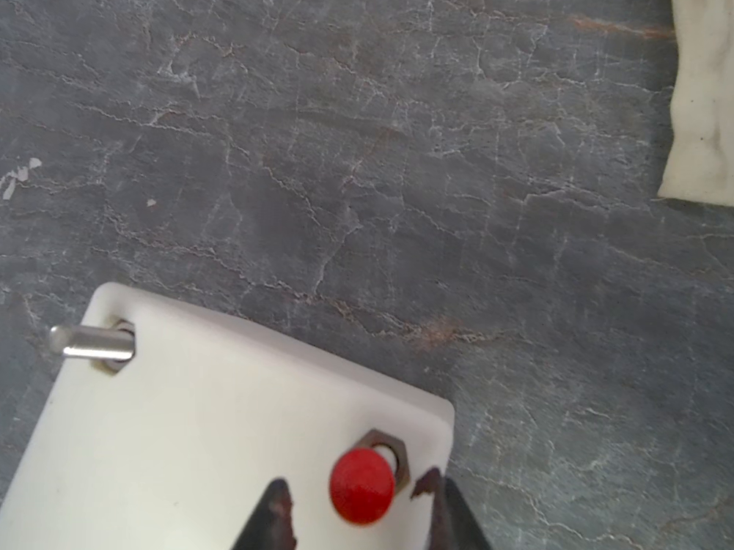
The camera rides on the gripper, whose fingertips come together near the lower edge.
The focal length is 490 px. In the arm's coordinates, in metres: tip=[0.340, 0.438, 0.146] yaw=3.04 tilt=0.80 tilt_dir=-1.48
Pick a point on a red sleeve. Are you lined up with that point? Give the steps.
Red sleeve: pixel (361, 493)
Going straight down, the gripper lands at: (359, 511)
Offset right in the picture ≈ 0.001 m
Offset up in the picture ≈ 0.002 m
Picture right, in the arm's axes = (cos(yaw), sin(yaw)) = (cos(3.04), sin(3.04)) = (-0.995, 0.101)
Picture up, in the arm's axes = (-sin(yaw), cos(yaw)) = (-0.101, -0.995)
Move = offset right × picture right + offset up × picture up = 0.001 × (-0.995, 0.101) + 0.002 × (-0.101, -0.995) = (-0.001, -0.002) m
Goal = tip + move = (0.340, 0.438) + (-0.001, -0.002) = (0.339, 0.436) m
Length of the move = √((-0.001)² + (-0.002)²) = 0.002 m
Lined up (within 0.02 m)? 0.002 < 0.02, so yes
